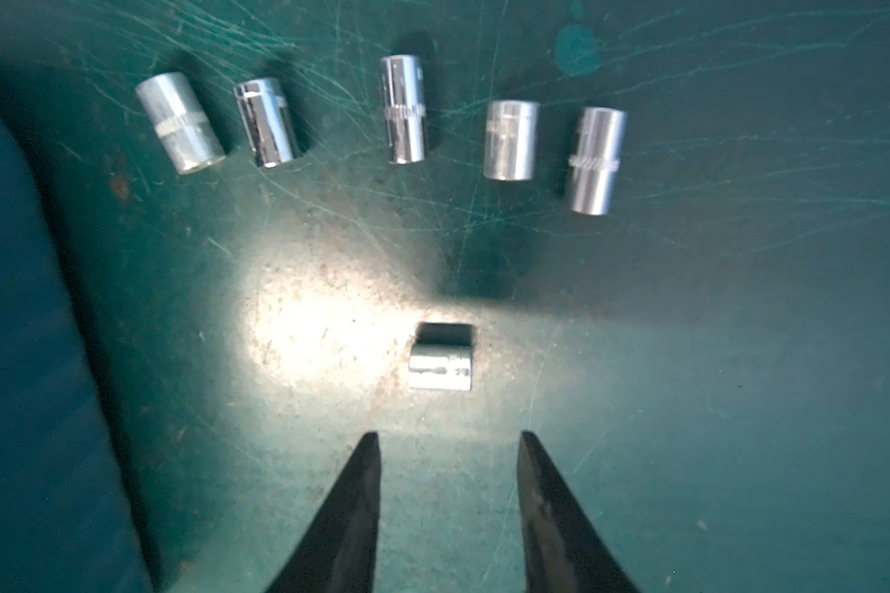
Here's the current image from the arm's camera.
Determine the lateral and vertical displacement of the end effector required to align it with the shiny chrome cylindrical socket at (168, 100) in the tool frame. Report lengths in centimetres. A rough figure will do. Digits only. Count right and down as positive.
[-7, -7]

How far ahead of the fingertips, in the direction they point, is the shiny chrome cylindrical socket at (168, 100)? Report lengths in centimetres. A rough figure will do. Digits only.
5

